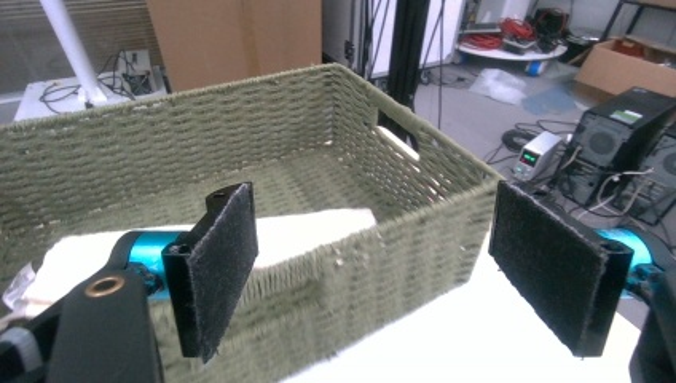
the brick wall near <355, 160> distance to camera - Brick wall not visible.
basket wall position in the image - <239, 136>
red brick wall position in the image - Not in the image.
